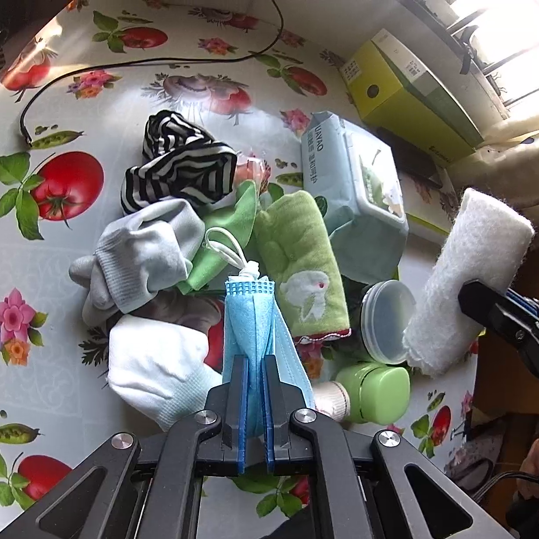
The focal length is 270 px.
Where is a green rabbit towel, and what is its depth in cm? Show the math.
Position in the image: (292, 242)
Edge pixels: (279, 198), (324, 340)
Size in pixels = sqrt((324 - 279)^2 + (340 - 198)^2) = 149 px
Physical size: about 10.8 cm
Depth = focal length * physical size / size in pixels = 270 * 10.8 / 149 = 19.6 cm
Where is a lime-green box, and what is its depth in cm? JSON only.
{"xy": [395, 91], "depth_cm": 25.9}
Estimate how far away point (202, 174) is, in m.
0.18
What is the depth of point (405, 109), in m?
0.29
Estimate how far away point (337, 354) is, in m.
0.24
